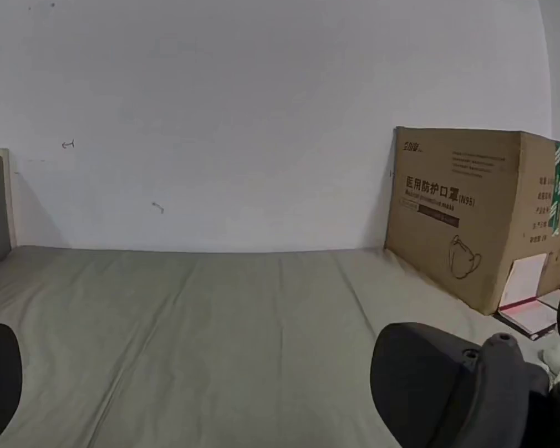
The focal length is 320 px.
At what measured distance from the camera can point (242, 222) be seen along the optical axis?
1.14 metres

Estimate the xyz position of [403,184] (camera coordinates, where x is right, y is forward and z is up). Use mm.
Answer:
(495, 1208, 141)

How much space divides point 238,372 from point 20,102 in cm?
112.7

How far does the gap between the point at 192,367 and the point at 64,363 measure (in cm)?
24.2

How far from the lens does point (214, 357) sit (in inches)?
22.85

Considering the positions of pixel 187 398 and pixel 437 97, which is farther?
pixel 437 97

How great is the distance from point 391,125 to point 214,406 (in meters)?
1.15

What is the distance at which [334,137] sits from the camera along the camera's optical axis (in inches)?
45.47

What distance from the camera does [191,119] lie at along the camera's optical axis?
39.15 inches

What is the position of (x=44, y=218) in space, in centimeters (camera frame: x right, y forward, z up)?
(-85.7, 93.5, -0.3)

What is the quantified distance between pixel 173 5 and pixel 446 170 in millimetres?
1080

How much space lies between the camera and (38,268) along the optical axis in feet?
2.56

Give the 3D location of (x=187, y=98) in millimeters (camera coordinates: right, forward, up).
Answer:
(-301, 971, 424)

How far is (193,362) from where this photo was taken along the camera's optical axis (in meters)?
0.56

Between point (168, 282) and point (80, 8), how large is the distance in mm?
1003

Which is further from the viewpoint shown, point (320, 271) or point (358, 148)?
point (358, 148)

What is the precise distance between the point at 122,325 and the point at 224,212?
586 millimetres

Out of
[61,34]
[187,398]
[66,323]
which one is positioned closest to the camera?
[187,398]

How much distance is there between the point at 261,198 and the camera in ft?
3.74

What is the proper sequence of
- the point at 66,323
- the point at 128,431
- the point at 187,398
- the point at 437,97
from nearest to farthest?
the point at 128,431 < the point at 187,398 < the point at 66,323 < the point at 437,97

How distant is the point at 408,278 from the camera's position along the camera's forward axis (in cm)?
102.1

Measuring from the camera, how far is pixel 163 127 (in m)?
0.98

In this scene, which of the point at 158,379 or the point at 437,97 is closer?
the point at 158,379
